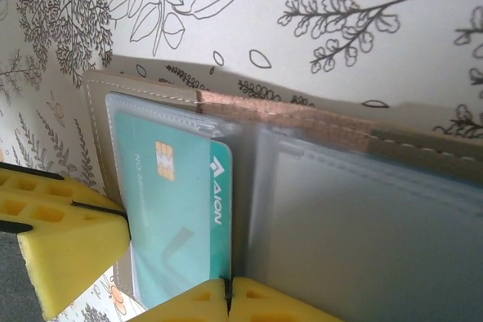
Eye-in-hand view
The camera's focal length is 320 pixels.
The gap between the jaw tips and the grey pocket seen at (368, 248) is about 4 cm.
